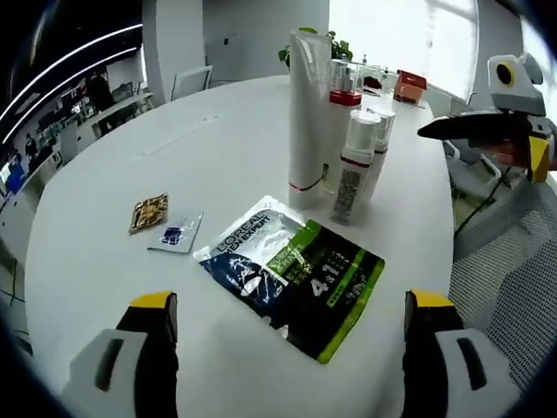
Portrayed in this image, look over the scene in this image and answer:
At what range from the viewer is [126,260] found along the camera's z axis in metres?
0.180

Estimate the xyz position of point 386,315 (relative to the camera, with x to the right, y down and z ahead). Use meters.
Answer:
(0.096, 0.098, 0.138)

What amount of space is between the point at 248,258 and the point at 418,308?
15.1 centimetres

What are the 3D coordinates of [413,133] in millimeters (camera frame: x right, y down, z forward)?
(411, -233, 457)

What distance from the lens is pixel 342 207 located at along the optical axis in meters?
0.198

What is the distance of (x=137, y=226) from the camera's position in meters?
0.215

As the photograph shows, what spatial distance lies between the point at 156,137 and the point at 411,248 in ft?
1.998

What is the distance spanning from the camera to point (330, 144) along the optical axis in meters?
0.206

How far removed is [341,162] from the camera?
0.168 metres

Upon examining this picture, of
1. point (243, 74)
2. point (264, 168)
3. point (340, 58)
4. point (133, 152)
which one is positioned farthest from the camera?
point (243, 74)

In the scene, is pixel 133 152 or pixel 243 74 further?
pixel 243 74

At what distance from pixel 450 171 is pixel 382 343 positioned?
59.89 inches

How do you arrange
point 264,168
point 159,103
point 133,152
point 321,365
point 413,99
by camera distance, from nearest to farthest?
point 321,365
point 264,168
point 133,152
point 413,99
point 159,103

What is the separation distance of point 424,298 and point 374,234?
13.8 centimetres

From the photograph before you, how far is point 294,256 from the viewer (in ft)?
0.603

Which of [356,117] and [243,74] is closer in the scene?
[356,117]

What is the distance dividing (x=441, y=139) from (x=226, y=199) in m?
0.285

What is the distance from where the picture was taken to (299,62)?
0.116 m

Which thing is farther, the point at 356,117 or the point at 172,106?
the point at 172,106

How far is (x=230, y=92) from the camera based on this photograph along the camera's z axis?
2.586ft

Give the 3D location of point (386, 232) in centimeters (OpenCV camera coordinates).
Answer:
(12.7, 2.8, 20.5)

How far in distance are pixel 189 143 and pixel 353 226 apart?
374mm

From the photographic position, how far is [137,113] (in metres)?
2.119
